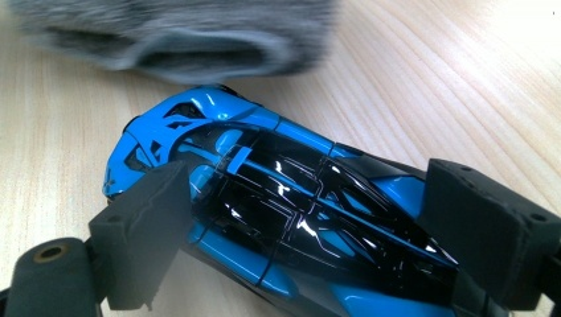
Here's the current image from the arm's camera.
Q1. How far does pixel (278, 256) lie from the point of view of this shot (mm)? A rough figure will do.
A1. It's roughly 86 mm from the lens.

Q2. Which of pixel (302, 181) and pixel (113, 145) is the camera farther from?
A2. I'd go with pixel (113, 145).

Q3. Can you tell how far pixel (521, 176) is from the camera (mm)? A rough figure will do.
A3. The depth is 132 mm.

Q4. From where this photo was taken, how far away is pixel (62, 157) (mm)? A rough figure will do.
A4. 141 mm or so.

